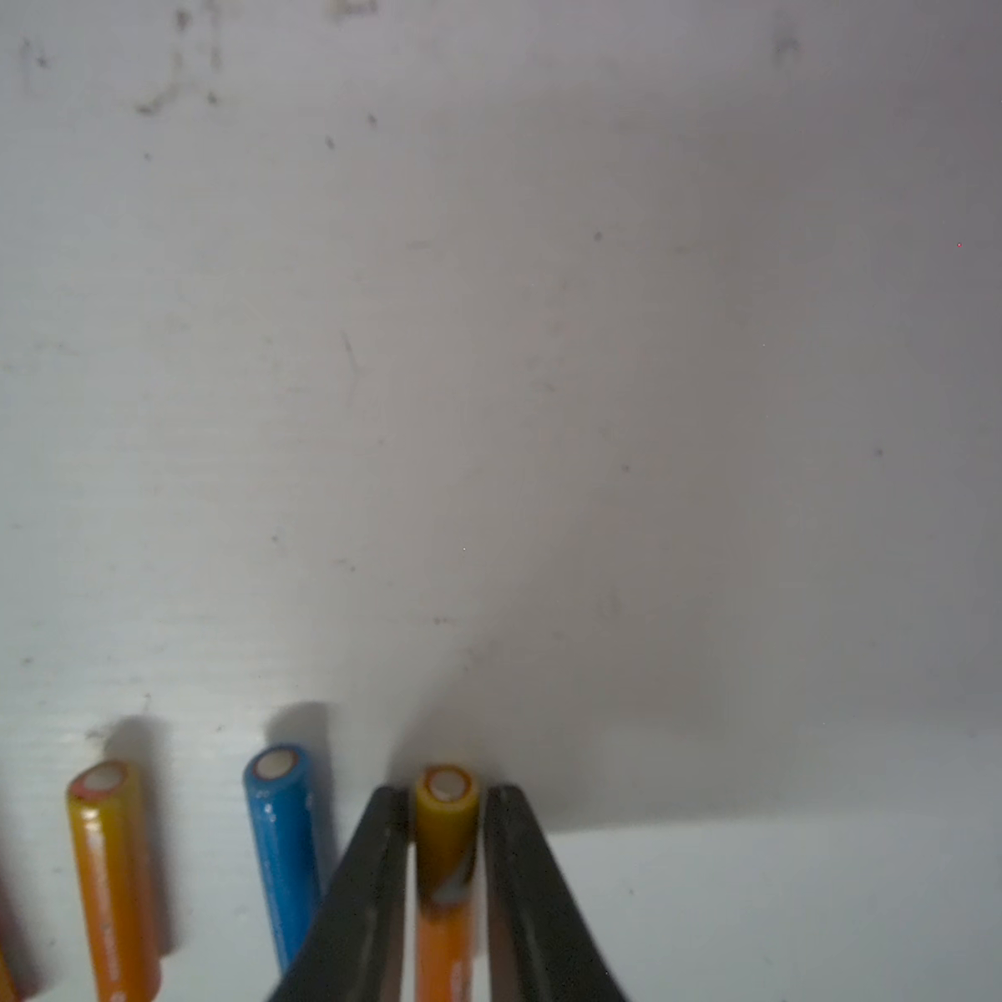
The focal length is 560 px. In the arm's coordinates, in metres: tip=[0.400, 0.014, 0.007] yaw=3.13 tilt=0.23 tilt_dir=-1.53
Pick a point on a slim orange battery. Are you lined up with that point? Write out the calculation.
Slim orange battery: pixel (106, 791)
Where the gripper would land: (435, 819)
Offset right in the picture ~ -0.050 m
Offset up in the picture ~ 0.010 m
Picture right, in the arm's axes = (cos(yaw), sin(yaw)) = (cos(3.13), sin(3.13)) = (-1.000, 0.012)
Picture up, in the arm's axes = (-sin(yaw), cos(yaw)) = (-0.012, -1.000)
Move = offset right * picture right + offset up * picture up = -0.050 * (-1.000, 0.012) + 0.010 * (-0.012, -1.000) = (0.050, -0.011) m
New position = tip + move = (0.400, 0.014) + (0.050, -0.011) = (0.450, 0.003) m
Distance to move = sqrt(0.050**2 + (-0.011)**2) = 0.051 m
Lined up (within 0.02 m)? 0.051 >= 0.02, so no
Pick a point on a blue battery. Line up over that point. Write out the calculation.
Blue battery: pixel (278, 770)
Where the gripper would land: (435, 819)
Offset right in the picture ~ -0.024 m
Offset up in the picture ~ 0.014 m
Picture right, in the arm's axes = (cos(yaw), sin(yaw)) = (cos(3.13), sin(3.13)) = (-1.000, 0.012)
Picture up, in the arm's axes = (-sin(yaw), cos(yaw)) = (-0.012, -1.000)
Move = offset right * picture right + offset up * picture up = -0.024 * (-1.000, 0.012) + 0.014 * (-0.012, -1.000) = (0.024, -0.014) m
New position = tip + move = (0.400, 0.014) + (0.024, -0.014) = (0.424, 0.000) m
Distance to move = sqrt(0.024**2 + (-0.014)**2) = 0.028 m
Lined up before moving (within 0.02 m)? 0.028 >= 0.02, so no
